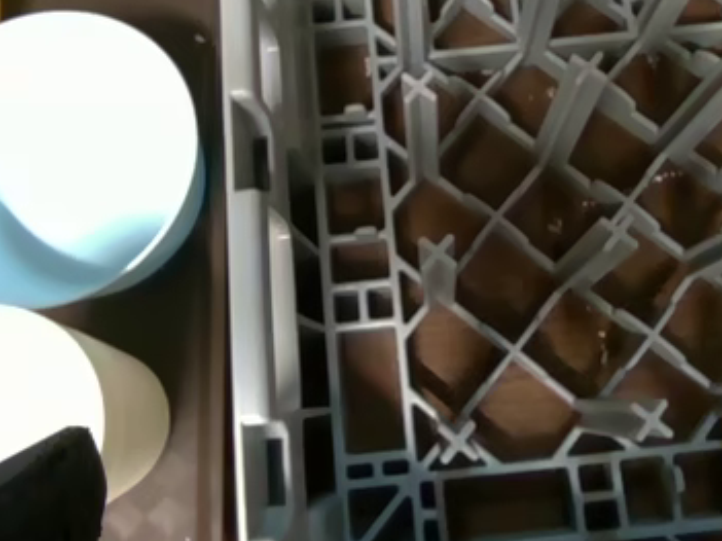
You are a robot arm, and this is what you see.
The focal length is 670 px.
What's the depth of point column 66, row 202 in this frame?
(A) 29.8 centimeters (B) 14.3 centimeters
(A)
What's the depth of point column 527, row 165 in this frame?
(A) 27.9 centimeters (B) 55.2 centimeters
(A)
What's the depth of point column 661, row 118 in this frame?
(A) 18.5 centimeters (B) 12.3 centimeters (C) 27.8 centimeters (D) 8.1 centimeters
(C)
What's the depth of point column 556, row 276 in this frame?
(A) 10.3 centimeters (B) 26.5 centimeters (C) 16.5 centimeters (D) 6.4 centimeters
(B)
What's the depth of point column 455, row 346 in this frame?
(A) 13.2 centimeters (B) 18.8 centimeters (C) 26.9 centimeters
(C)
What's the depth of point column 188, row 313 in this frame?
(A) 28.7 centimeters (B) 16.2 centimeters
(A)
